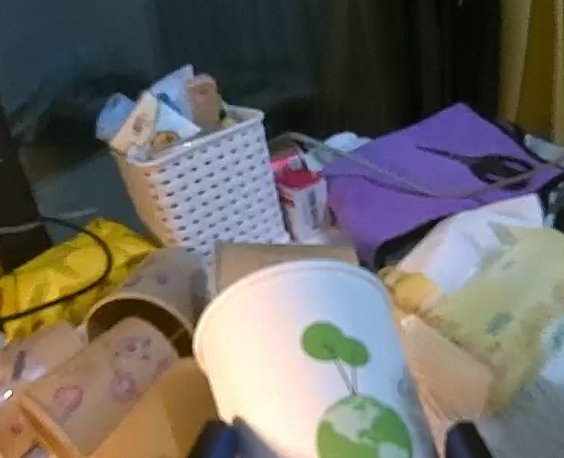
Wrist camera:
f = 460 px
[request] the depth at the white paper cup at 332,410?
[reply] 4.1in
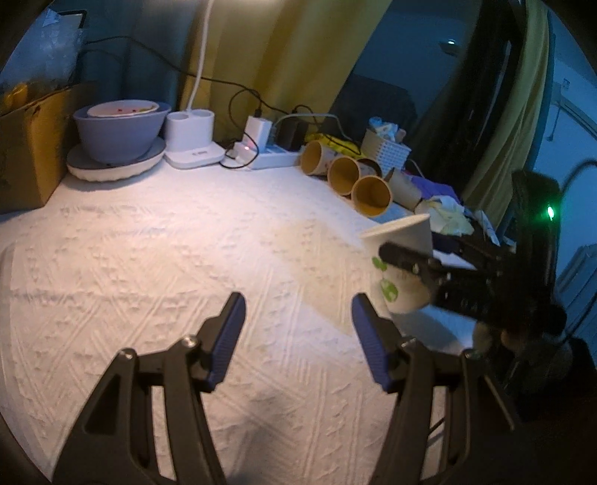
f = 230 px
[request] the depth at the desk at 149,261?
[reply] 6.8in
